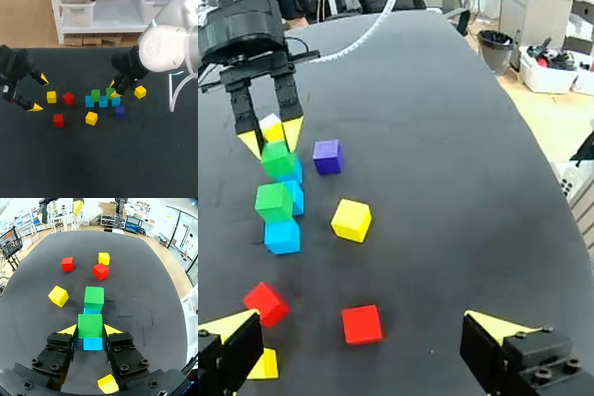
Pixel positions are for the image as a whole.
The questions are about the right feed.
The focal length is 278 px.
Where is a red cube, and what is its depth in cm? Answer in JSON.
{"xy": [363, 325], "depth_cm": 22.3}
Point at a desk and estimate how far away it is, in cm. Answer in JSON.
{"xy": [455, 195], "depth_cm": 31.0}
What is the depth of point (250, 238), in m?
0.318
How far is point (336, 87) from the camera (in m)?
0.453
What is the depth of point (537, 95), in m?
1.517
